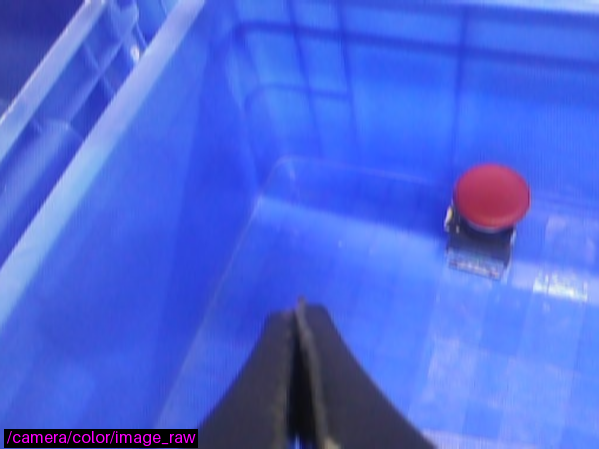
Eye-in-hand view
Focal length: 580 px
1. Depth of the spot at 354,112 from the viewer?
34.7 cm
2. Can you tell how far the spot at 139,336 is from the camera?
29.8 cm
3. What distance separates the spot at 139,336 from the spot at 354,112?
17.6 cm
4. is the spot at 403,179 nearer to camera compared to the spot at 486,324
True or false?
false
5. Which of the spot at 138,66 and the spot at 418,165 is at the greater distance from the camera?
the spot at 418,165
